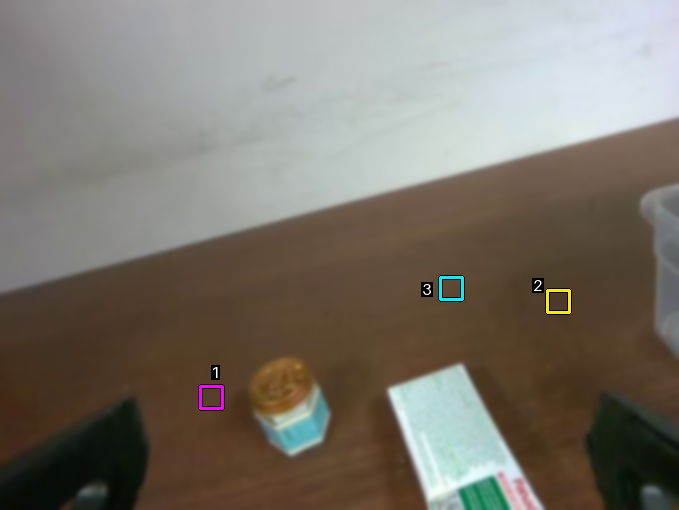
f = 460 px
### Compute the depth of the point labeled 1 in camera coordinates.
37.2 centimeters

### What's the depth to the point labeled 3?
40.4 centimeters

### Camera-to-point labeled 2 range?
35.1 centimeters

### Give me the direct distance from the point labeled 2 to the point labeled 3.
9.0 centimeters

